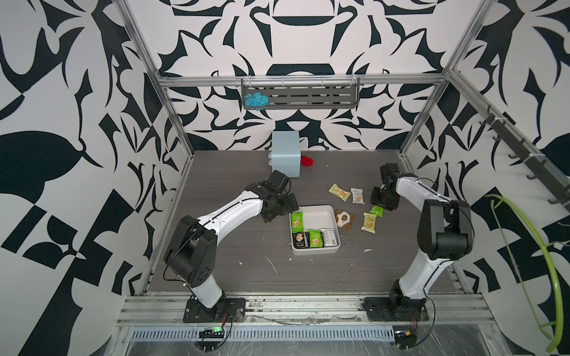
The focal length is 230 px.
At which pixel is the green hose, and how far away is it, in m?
(541, 324), 0.550 m
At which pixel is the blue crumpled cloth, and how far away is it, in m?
(257, 101), 0.925 m
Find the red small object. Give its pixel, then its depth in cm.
(306, 161), 117.5 cm
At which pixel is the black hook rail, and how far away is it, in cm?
(521, 148), 60.2 cm
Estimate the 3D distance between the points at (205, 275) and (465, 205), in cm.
60.0
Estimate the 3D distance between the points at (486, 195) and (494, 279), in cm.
27.0
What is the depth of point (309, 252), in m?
0.866
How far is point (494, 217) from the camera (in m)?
0.708
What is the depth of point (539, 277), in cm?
60.5
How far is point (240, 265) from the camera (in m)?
0.852
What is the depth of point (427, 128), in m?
1.078
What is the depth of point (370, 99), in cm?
103.3
